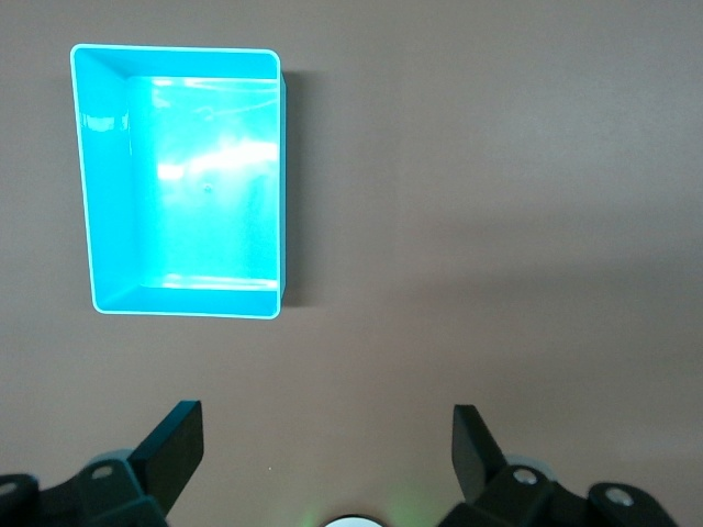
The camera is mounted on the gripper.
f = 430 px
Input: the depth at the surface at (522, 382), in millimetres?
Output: Maybe 670 mm.
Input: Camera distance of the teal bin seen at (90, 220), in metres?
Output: Estimated at 0.536 m.
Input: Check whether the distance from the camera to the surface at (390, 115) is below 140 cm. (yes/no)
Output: Yes
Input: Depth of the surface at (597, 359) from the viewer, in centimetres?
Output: Looks like 66.3 cm.
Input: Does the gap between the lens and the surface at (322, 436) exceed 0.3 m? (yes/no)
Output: Yes
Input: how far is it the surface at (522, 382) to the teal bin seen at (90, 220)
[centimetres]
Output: Straight line: 66.1 cm.
